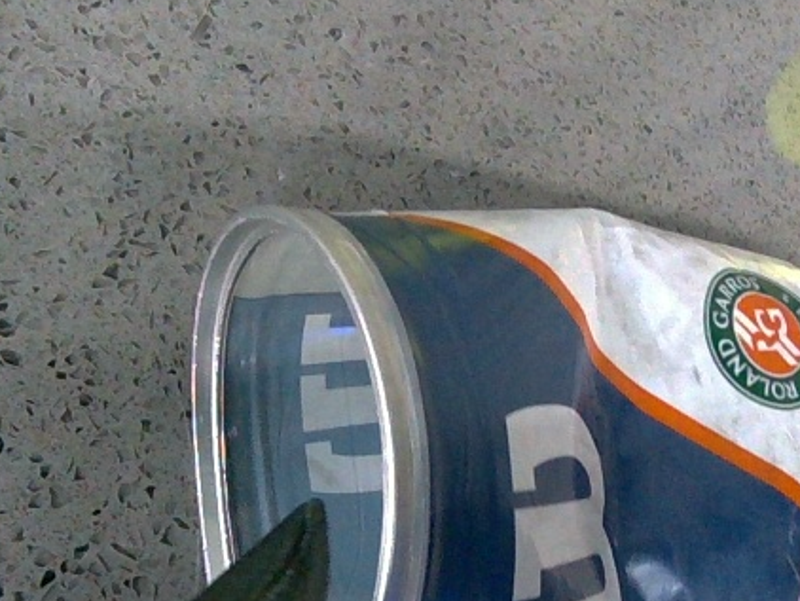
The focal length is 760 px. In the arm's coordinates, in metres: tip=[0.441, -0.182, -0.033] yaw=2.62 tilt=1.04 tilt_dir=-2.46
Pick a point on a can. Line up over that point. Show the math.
Can: at (573, 425)
Where the gripper would land: (554, 535)
Gap right in the image ≈ 0.004 m
Gap up in the image ≈ 0.016 m
Image right, in the arm's axes = (cos(yaw), sin(yaw)) = (cos(2.62), sin(2.62)) = (-0.867, 0.498)
Image up, in the arm's axes = (-sin(yaw), cos(yaw)) = (-0.498, -0.867)
Move = gap right × image right + gap up × image up = 0.004 × (-0.867, 0.498) + 0.016 × (-0.498, -0.867) = (-0.011, -0.012) m
Target = tip + move = (0.441, -0.182) + (-0.011, -0.012) = (0.430, -0.194) m
Distance to move = √((-0.011)² + (-0.012)²) = 0.016 m
Lined up already (within 0.02 m)? 0.016 < 0.02, so yes
